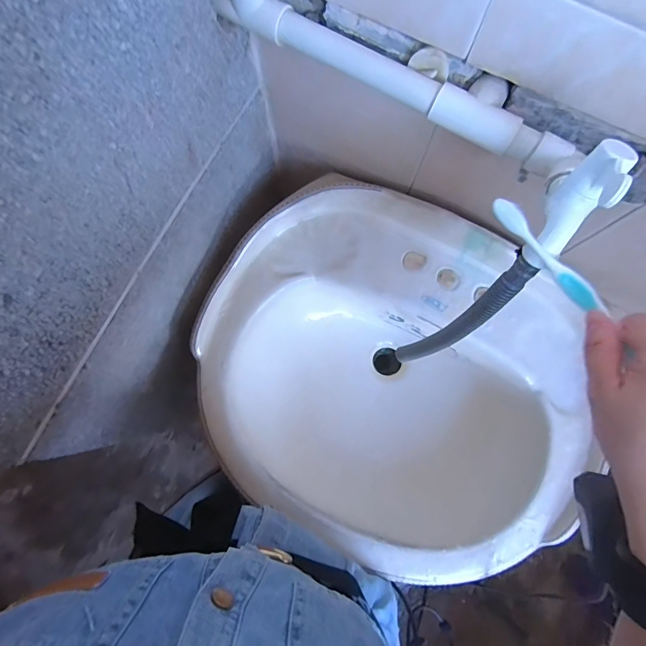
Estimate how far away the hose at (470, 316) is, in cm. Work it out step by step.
Endpoints: (402, 362), (529, 263)
True size ≈ 16.1 cm
Size in the image = √((529 - 402)² + (362 - 263)²) = 161 px
Focal length ≈ 390 px
Distance = focal length · true size / size in the image = 390 · 16.1 / 161 = 39.0 cm
